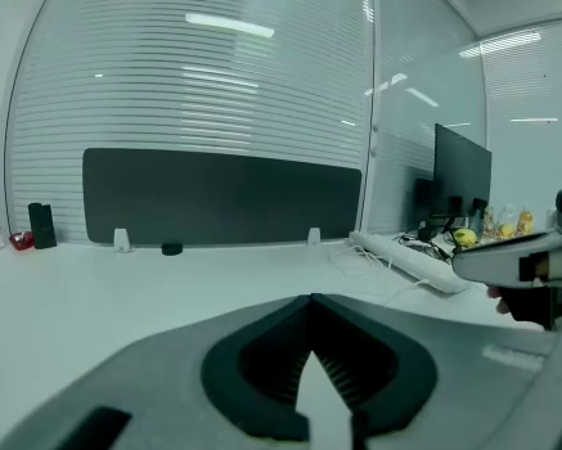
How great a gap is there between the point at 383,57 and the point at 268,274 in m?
0.863

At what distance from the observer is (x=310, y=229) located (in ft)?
1.892

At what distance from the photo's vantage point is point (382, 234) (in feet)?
2.396

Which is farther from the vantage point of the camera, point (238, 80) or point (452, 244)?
point (452, 244)

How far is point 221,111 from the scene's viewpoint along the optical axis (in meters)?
0.440

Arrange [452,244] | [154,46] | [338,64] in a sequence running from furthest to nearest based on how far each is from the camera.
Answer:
[452,244]
[338,64]
[154,46]

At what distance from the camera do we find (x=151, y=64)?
349mm

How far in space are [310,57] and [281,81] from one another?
0.138 meters

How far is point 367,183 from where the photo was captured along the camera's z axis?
632 millimetres

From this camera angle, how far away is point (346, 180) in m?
0.569

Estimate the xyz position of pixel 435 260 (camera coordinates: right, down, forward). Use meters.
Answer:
(0.391, 0.102, 0.410)

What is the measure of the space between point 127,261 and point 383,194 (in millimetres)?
826

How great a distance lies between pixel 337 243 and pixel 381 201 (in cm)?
26.4

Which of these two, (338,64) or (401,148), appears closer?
(338,64)

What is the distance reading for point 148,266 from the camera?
1.269 ft

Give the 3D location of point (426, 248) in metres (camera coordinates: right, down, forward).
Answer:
(0.427, 0.081, 0.487)

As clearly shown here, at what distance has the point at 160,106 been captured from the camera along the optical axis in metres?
0.391

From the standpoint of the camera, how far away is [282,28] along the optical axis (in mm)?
406

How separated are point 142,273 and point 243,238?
0.256 metres

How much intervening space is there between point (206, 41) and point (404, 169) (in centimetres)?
82.6

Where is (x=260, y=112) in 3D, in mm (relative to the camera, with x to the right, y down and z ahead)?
(-60, -300, 468)

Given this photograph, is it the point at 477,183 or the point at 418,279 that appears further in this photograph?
the point at 477,183

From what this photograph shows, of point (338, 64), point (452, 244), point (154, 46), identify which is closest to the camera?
point (154, 46)
